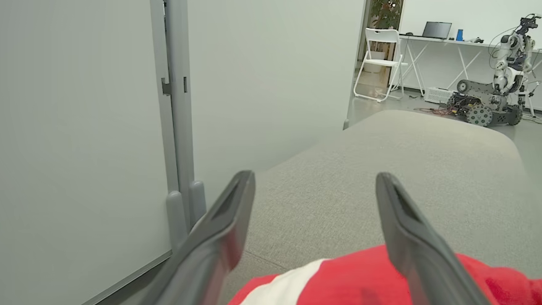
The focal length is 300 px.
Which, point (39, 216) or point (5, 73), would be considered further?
point (39, 216)

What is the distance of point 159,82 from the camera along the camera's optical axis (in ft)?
2.156

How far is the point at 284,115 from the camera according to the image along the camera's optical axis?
1.068 metres

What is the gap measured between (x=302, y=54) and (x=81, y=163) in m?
0.752

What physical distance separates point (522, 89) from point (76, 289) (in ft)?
10.902

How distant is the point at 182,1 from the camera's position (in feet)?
2.125

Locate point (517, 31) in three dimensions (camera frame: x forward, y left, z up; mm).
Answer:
(2344, -2109, 1047)

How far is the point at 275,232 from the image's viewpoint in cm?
43.1

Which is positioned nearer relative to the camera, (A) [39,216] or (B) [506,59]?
(A) [39,216]

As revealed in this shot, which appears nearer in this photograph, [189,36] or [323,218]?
[323,218]

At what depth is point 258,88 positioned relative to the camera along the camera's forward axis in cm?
91.8

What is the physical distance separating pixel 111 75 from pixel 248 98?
0.386 meters

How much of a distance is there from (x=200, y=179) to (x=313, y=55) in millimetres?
627

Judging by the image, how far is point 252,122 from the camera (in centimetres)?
93.1

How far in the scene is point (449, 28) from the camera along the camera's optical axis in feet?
10.881

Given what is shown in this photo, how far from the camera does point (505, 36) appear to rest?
94.50 inches

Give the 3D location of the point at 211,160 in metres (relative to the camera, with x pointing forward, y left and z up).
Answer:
(0.839, 0.156, -0.021)
